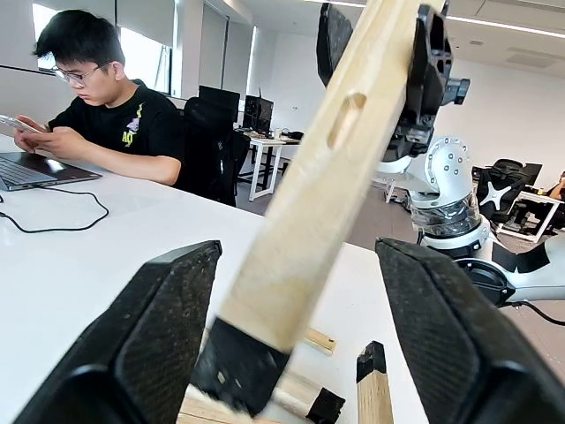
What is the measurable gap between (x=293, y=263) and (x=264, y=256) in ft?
0.043

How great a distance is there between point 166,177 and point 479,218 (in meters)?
0.891

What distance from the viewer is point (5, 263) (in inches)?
15.83

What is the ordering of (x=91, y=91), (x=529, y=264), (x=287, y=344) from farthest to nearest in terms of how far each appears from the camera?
(x=91, y=91), (x=529, y=264), (x=287, y=344)

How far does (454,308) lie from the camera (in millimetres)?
56

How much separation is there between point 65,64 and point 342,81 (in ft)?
3.482

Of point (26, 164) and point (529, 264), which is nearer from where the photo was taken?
point (529, 264)

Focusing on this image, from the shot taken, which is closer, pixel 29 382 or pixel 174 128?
pixel 29 382

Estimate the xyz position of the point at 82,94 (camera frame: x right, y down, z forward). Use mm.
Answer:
(-691, -447, 883)

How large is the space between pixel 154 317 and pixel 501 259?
1.295 ft

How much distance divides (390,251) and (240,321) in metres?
0.066

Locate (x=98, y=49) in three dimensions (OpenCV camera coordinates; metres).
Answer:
(-0.589, -0.547, 0.812)

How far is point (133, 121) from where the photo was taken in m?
0.966

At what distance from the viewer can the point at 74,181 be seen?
75.0 cm

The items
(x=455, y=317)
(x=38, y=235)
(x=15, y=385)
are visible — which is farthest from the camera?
(x=38, y=235)

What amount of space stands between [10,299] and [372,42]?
1.629 feet

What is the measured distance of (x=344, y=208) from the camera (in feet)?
0.387

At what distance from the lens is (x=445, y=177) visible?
28.9 cm

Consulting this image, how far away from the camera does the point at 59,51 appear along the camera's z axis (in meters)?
0.773

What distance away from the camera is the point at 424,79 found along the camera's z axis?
0.159 metres

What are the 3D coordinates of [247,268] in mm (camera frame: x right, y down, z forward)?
(-19, 17, 115)

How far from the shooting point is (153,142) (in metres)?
0.952
